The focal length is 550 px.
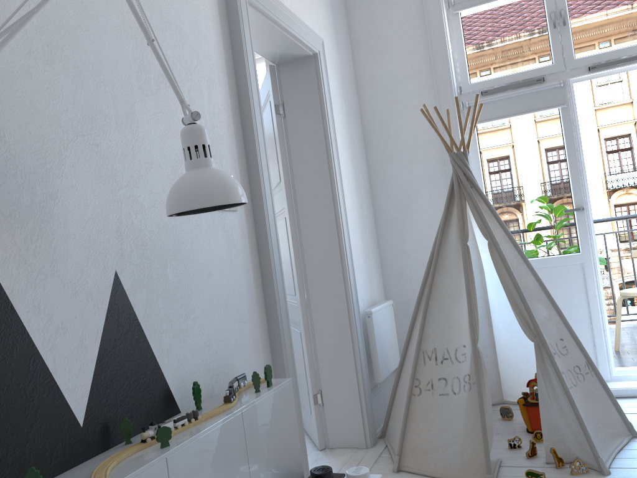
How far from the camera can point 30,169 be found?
118cm

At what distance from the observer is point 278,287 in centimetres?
210

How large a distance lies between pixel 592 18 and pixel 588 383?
2119 millimetres

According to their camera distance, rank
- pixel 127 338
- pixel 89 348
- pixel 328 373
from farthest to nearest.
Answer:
pixel 328 373 > pixel 127 338 > pixel 89 348

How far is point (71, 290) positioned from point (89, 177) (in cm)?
28

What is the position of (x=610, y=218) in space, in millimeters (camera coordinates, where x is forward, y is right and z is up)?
(5063, 2681, 233)

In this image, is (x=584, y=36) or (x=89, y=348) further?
(x=584, y=36)

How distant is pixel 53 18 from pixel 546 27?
9.72 feet

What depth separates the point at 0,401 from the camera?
105 cm

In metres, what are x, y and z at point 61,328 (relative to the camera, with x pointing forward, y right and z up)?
(1.20, -0.56, -0.18)

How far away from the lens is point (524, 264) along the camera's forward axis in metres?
2.66

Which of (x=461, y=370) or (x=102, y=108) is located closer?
(x=102, y=108)

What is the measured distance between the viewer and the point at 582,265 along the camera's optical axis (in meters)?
3.29

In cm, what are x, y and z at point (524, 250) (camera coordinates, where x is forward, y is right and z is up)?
(342, 127, -4)

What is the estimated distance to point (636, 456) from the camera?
2.32m

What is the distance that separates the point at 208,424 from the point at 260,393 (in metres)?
0.28

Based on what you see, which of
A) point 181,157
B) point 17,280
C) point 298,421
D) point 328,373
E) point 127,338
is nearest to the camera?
point 17,280

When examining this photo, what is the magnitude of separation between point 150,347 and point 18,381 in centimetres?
40

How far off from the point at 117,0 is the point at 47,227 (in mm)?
711

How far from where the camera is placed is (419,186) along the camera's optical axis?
3.51 metres

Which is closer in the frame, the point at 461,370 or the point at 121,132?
the point at 121,132

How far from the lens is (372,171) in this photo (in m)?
3.63

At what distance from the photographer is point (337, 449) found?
9.39ft
